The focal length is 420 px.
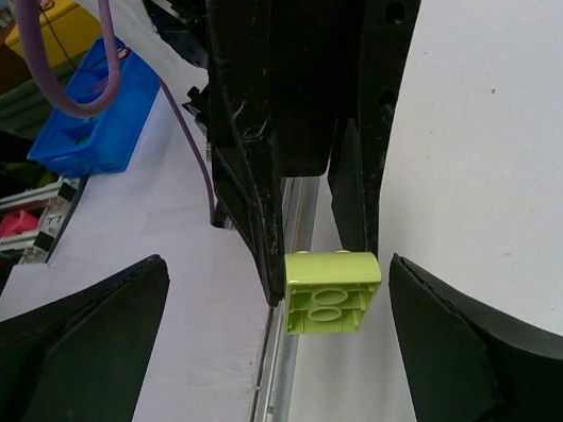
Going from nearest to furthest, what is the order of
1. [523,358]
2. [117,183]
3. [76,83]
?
1. [523,358]
2. [117,183]
3. [76,83]

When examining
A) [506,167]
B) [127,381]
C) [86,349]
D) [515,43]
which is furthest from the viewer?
[515,43]

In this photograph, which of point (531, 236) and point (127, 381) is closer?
point (127, 381)

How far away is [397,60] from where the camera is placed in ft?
0.54

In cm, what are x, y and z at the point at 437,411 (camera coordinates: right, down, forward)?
(3.8, 4.9, 9.8)

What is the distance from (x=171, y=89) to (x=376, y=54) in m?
0.35

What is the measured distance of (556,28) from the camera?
458 mm

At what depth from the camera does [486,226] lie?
386 millimetres

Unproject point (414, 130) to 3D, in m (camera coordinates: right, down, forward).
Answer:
(0.158, -0.096, 0.489)

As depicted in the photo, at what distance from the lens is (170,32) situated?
11.83 inches

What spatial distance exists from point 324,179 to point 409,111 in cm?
13.4

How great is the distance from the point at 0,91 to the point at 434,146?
15.991ft

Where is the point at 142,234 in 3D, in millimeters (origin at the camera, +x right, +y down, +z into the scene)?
(-219, 37, 661)

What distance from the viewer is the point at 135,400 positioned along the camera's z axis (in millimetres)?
122

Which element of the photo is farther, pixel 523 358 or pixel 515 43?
pixel 515 43

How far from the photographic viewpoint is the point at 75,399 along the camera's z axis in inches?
3.46

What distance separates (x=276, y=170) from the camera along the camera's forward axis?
6.64 inches

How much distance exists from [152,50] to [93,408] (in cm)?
40.9

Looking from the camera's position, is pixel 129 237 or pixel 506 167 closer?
pixel 506 167

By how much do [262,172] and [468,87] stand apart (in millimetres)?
409

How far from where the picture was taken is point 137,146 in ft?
2.68

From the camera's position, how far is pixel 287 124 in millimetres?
201

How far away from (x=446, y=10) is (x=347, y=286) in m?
0.56
